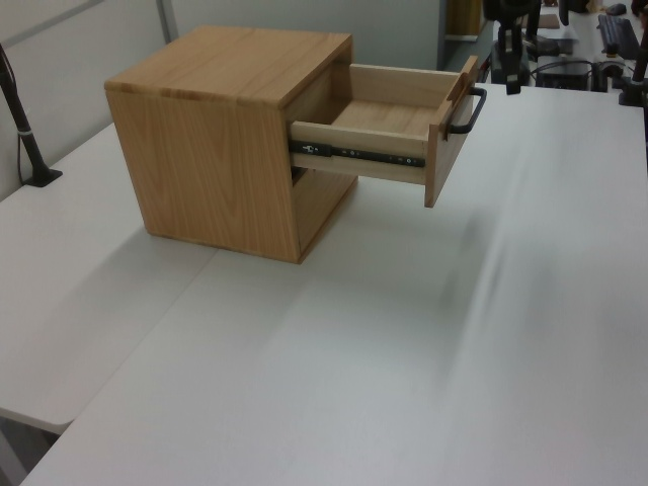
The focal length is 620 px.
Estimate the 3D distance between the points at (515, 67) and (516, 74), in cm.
3.8
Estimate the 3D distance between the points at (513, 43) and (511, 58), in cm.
2.6
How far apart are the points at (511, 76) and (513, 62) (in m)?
0.054
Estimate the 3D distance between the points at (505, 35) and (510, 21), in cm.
2.1
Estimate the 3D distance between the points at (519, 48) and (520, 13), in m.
0.058
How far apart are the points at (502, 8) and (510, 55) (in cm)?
6.9
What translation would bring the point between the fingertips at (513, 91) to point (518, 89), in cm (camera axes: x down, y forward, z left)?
-0.1, -1.1, -0.5
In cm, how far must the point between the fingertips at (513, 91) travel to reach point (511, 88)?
1.7
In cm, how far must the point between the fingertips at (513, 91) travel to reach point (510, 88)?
1.8
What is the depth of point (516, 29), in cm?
95.8
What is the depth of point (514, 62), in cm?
95.8
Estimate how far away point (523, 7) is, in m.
0.927
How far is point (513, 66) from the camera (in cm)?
97.8
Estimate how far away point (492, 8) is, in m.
0.936
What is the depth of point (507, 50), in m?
0.937
